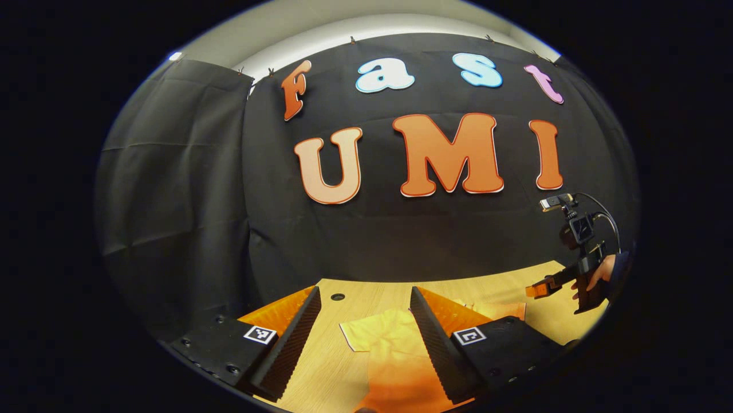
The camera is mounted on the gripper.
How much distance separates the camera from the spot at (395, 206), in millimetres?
645 mm
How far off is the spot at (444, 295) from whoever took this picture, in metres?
0.549 m
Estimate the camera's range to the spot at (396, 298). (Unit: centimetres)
58.1 cm
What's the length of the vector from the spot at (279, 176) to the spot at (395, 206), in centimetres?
52.5 cm
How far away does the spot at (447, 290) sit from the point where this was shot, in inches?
22.8 in
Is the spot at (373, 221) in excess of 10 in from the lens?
yes
